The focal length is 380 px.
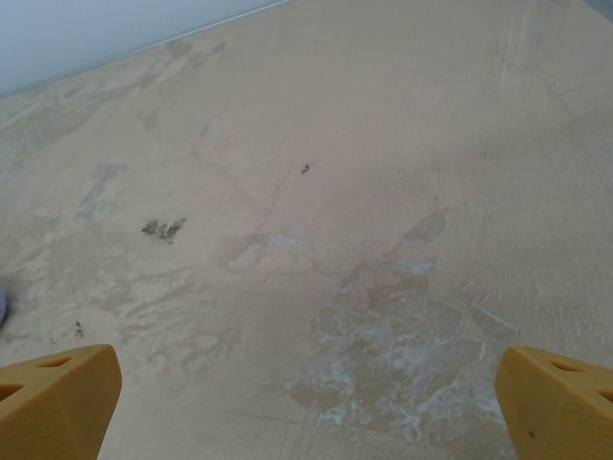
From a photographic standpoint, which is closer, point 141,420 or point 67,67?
point 141,420

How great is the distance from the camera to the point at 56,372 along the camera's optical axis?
3.00 inches

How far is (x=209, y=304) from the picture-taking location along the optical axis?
0.662 feet

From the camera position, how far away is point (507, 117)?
0.23 metres

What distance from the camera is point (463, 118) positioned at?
0.766 ft

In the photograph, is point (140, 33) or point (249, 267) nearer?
point (249, 267)

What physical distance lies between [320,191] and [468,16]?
20.0cm

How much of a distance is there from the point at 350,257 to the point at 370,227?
21mm

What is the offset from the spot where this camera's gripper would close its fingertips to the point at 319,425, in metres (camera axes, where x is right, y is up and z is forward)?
(0.006, -0.047, 0.060)

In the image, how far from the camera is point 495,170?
20.5 centimetres

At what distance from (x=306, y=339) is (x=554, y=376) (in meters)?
0.12

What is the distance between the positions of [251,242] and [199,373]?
0.245ft

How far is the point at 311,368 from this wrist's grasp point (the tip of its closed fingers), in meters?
0.08

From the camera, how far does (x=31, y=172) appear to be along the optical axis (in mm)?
328

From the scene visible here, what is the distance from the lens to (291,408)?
0.16m

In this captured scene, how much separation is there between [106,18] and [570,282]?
56.7 cm

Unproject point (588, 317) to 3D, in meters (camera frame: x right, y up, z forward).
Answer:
(0.115, -0.037, 0.152)

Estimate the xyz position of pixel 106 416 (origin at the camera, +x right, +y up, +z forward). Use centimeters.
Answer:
(-4.8, -4.6, 9.1)

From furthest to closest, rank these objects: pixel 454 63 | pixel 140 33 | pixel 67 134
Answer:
pixel 140 33, pixel 67 134, pixel 454 63

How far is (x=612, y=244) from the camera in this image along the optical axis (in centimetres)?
16.6

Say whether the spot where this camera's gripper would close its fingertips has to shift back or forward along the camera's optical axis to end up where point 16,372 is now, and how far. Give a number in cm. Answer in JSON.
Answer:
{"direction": "back", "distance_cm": 1.7}

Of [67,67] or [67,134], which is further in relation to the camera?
[67,67]

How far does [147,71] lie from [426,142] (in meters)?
0.30

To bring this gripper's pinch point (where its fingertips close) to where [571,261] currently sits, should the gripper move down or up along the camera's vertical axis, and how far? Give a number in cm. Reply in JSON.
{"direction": "up", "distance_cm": 1.9}

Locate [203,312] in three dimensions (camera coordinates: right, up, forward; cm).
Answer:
(-5.3, -4.5, 20.0)

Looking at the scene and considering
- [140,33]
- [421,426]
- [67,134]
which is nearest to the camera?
[421,426]

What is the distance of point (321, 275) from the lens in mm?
195
